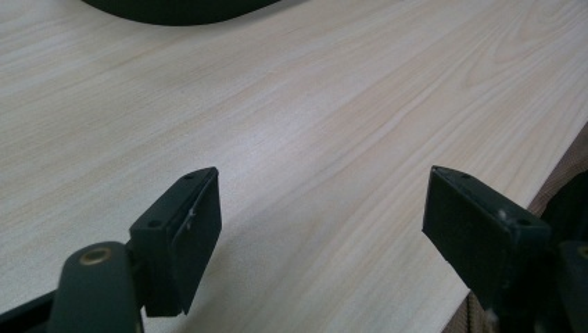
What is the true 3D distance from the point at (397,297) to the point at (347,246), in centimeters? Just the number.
3.0
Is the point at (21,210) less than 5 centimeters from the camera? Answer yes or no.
no
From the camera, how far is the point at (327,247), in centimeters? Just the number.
13.2
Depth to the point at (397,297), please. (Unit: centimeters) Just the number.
12.8
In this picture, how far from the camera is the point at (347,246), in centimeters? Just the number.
13.3
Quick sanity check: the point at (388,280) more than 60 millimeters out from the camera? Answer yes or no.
yes
